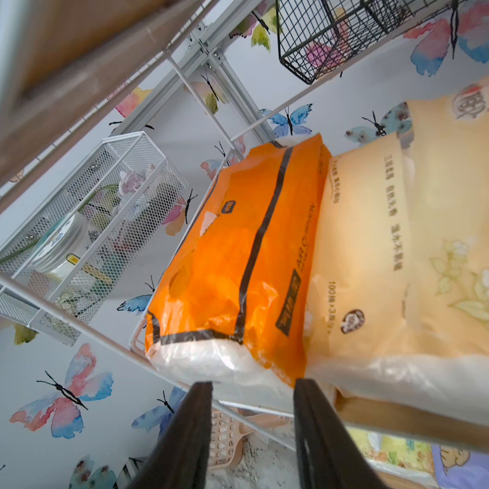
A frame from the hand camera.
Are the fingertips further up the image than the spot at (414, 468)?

yes

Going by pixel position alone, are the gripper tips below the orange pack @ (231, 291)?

yes

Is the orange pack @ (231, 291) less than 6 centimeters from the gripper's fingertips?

yes

